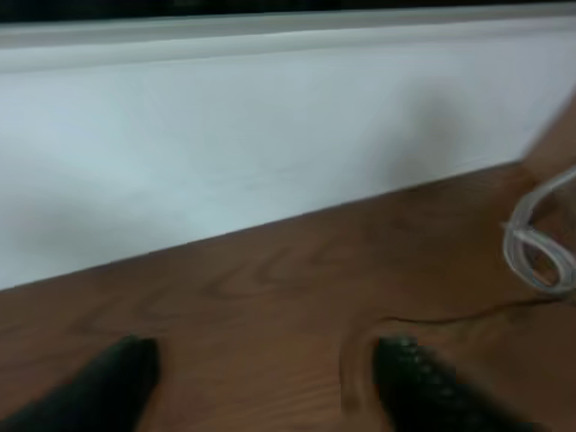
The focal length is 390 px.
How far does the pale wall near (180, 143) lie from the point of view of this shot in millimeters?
525mm
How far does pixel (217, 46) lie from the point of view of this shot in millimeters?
449mm
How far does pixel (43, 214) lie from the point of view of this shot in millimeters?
509mm
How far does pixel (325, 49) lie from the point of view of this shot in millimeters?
520mm
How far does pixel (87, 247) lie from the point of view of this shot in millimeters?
594mm
